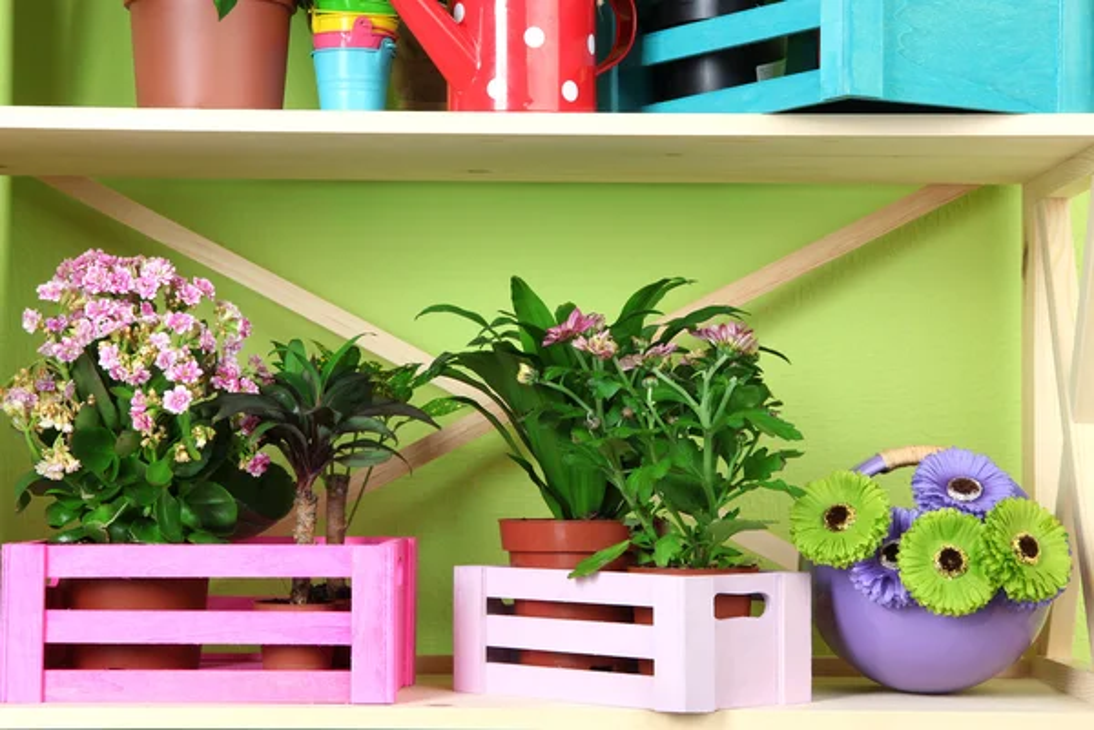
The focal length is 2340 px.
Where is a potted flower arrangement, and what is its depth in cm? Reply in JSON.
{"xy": [549, 438], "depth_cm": 200.9}
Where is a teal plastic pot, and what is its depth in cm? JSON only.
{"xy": [354, 77], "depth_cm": 201.2}
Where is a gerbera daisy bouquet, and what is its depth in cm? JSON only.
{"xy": [938, 537], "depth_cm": 193.3}
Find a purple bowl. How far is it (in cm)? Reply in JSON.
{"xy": [919, 637], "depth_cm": 195.3}
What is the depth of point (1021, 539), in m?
1.933
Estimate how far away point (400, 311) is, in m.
2.255
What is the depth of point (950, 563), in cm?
192.4
